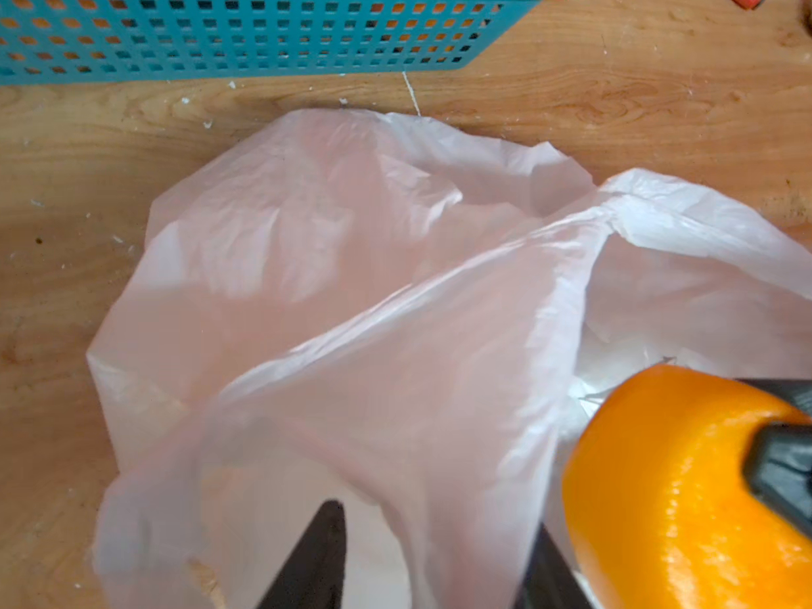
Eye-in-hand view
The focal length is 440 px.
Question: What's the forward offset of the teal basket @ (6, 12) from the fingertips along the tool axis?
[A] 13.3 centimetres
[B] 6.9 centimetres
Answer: [A]

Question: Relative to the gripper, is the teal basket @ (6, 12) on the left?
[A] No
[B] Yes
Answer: [B]

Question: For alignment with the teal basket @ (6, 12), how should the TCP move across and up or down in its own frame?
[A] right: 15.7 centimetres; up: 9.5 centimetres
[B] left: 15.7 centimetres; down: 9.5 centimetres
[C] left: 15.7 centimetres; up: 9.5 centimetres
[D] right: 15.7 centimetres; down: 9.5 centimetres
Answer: [C]

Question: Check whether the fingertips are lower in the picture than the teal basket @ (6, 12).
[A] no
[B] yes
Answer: [B]

